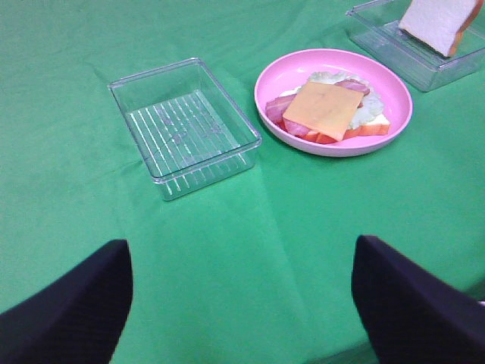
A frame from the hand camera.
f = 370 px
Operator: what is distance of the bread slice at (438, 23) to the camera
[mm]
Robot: 610
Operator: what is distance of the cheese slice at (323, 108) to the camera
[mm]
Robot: 493
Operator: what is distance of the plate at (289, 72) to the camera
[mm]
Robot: 573
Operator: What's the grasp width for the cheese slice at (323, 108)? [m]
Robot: 0.079
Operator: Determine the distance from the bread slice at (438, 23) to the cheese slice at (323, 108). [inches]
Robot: 11.2
